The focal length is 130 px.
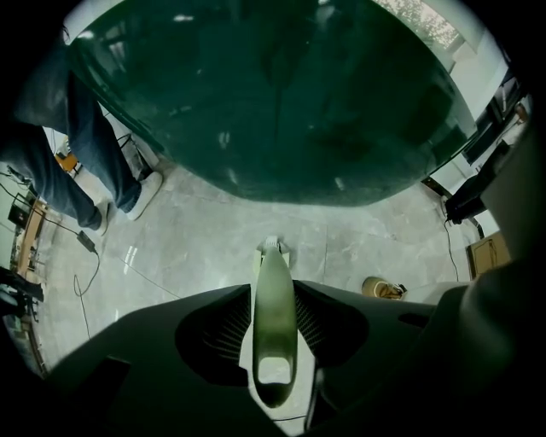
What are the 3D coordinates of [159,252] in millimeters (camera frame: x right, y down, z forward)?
(-472, 136, 426)

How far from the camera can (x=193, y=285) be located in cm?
39.2

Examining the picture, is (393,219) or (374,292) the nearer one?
(374,292)

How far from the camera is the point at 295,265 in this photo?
0.44 metres

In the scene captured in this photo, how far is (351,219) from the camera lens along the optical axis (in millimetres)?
524

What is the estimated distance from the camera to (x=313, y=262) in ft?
1.48

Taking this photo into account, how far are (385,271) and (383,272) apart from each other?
0.46 inches

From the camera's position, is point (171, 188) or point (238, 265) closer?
point (238, 265)

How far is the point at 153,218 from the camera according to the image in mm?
484

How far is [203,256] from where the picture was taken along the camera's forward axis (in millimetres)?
437

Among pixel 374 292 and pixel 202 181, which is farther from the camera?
pixel 202 181

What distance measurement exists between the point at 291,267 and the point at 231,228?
269mm

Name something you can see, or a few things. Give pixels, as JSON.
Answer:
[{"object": "tub", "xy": [273, 94]}, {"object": "handle", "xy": [273, 315]}]

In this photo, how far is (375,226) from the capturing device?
51.7 centimetres

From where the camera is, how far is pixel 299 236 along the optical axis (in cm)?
48.5

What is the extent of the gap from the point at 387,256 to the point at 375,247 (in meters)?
0.08

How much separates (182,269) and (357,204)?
0.76 m

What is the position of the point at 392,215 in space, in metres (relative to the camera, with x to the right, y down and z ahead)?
(0.643, -0.022, 0.547)
